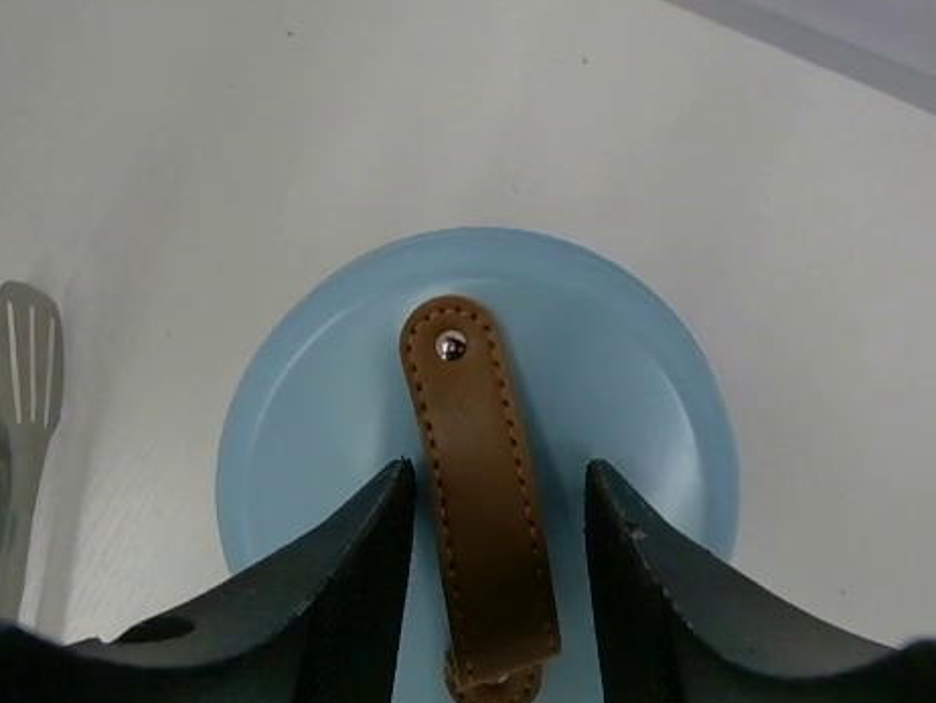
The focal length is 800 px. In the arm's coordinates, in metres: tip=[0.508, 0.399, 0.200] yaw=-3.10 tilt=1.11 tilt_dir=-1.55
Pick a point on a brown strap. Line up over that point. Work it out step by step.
Brown strap: at (503, 620)
Spot straight below the gripper: (494, 473)
Gap right in the image ≈ 0.002 m
Gap up in the image ≈ -0.027 m
Image right, in the arm's axes = (cos(yaw), sin(yaw)) = (cos(-3.10), sin(-3.10)) = (-0.999, -0.042)
Image up, in the arm's axes = (-sin(yaw), cos(yaw)) = (0.042, -0.999)
Move = gap right × image right + gap up × image up = 0.002 × (-0.999, -0.042) + (-0.027) × (0.042, -0.999) = (-0.003, 0.027) m
Target = tip + move = (0.508, 0.399) + (-0.003, 0.027) = (0.505, 0.426) m
Distance to move = √((-0.003)² + 0.027²) = 0.027 m
Lined up already (within 0.02 m)? 0.027 ≥ 0.02, so no
